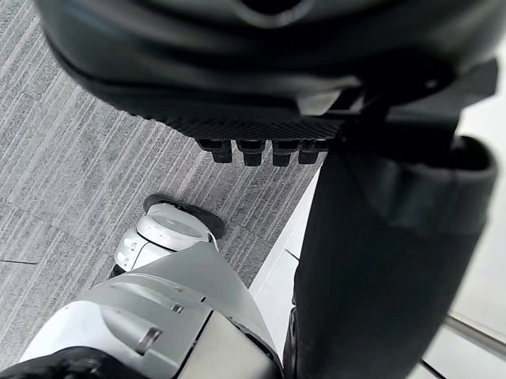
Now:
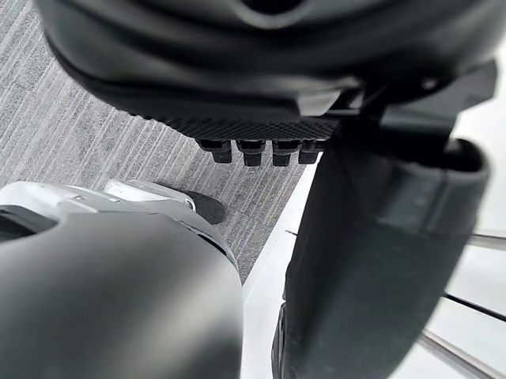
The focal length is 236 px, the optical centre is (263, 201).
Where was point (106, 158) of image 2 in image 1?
[108, 169]
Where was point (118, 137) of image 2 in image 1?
[121, 148]
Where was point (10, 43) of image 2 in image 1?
[20, 54]
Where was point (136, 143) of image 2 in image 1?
[139, 154]
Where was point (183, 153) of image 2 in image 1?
[185, 165]
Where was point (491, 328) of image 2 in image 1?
out of view
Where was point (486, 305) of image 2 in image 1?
out of view
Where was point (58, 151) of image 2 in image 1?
[62, 161]
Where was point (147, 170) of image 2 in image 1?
[148, 182]
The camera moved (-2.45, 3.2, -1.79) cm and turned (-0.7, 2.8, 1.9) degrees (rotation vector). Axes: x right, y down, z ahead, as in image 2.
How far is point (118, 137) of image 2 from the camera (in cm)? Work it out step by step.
Match in image 1: (121, 148)
Lens distortion: small
Corrected for the turn = (121, 148) rotated by (0.7, -2.8, -1.9) degrees = (103, 148)
Shift in x = 103 - 118 = -15 px
Pixels from centre = 103 - 263 = -160 px
Depth = (focal length * move right - pixels from centre * move ahead) / shift = (236 * (-2.45) - (-160) * (-1.79)) / (-15) = (-578.2 - 286.4) / (-15) = -864.6 / (-15) = 57.6 cm
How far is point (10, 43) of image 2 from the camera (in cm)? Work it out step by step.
Match in image 1: (20, 54)
Lens distortion: too large to triangulate
Estimated depth ≈ 52.3 cm
